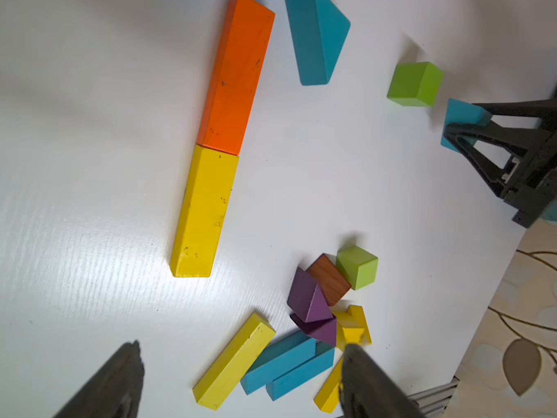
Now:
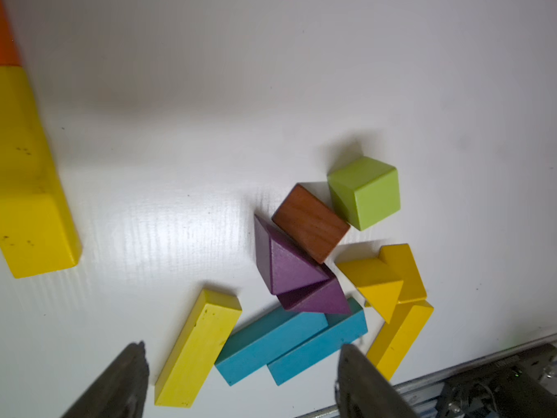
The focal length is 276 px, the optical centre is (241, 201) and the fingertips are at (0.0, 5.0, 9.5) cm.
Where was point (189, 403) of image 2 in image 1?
[218, 406]
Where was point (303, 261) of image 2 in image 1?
[325, 302]
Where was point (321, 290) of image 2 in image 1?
[328, 324]
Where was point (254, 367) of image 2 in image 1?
[265, 381]
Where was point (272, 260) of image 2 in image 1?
[312, 297]
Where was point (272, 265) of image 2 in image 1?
[311, 301]
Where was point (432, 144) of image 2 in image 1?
[387, 247]
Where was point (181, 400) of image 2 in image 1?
[214, 402]
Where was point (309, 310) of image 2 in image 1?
[317, 338]
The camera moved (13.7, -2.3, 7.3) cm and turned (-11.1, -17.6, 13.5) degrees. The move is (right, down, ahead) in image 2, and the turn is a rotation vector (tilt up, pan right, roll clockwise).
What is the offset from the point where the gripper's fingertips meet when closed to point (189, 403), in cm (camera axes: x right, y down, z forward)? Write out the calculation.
In image 1: (218, 406)
Lens distortion: small
Corrected for the turn = (218, 406) rotated by (11.1, 17.6, -13.5) degrees = (341, 330)
Shift in x = 341 - 189 = 152 px
Pixels from centre = 341 - 241 = 100 px
Depth = (focal length * move right - pixels from centre * move ahead) / shift = (276 * 13.7 - 100 * 7.3) / 152 = (3781.2 - 730) / 152 = 3051.2 / 152 = 20.1 cm
Right of the camera ≈ -3.8 cm
Down from the camera ≈ 13.8 cm
Offset = (right, down, depth) - fingertips = (-3.8, 13.8, 20.1) - (0.0, 5.0, 9.5) = (-3.8, 8.8, 10.6) cm
If I closed now, would that point be between the fingertips? no
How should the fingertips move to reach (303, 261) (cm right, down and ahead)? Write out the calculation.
In image 1: (325, 302)
Lens distortion: small
Corrected for the turn = (325, 302) rotated by (11.1, 17.6, -13.5) degrees = (442, 221)
Shift in x = 442 - 303 = 139 px
Pixels from centre = 442 - 241 = 201 px
Depth = (focal length * move right - pixels from centre * move ahead) / shift = (276 * 13.7 - 201 * 7.3) / 139 = (3781.2 - 1467.3) / 139 = 2313.9 / 139 = 16.6 cm
Right of the camera ≈ 3.8 cm
Down from the camera ≈ 3.3 cm
Offset = (right, down, depth) - fingertips = (3.8, 3.3, 16.6) - (0.0, 5.0, 9.5) = (3.8, -1.7, 7.1) cm
If I closed now, would that point be between the fingertips? no
